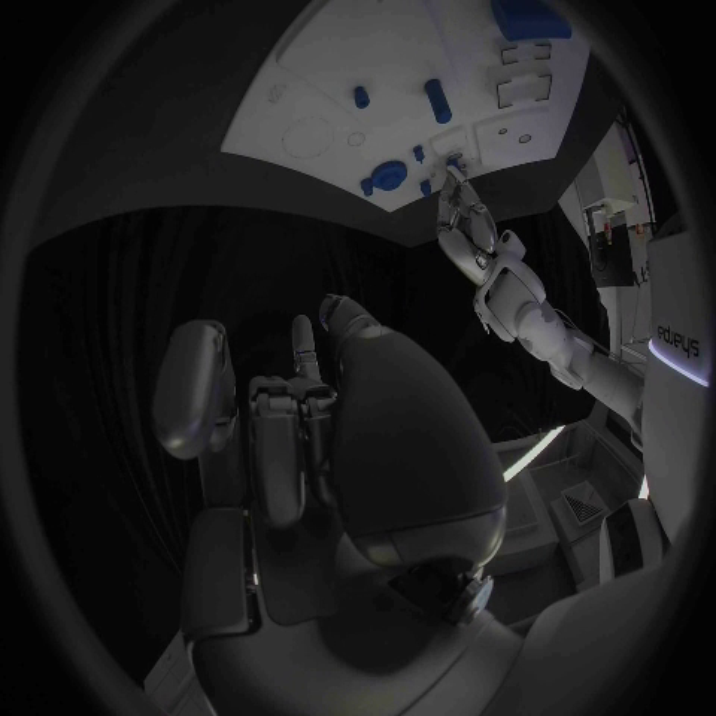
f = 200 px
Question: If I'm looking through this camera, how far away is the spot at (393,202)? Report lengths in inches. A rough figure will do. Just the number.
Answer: 16

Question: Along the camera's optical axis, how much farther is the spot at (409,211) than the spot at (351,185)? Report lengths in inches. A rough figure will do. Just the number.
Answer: 6

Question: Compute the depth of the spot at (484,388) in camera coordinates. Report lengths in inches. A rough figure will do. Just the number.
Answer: 41

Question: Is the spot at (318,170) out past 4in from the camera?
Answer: yes

